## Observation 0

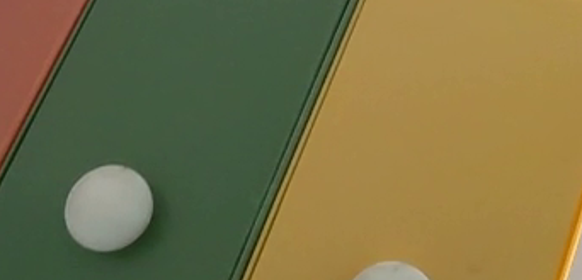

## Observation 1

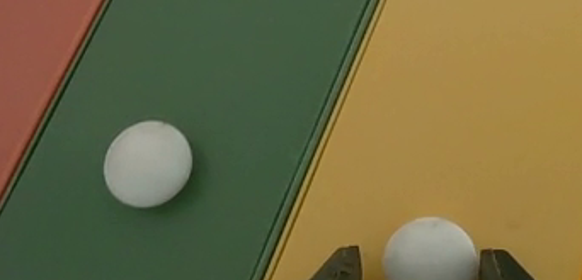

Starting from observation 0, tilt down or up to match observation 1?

down

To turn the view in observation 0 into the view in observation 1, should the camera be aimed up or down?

down

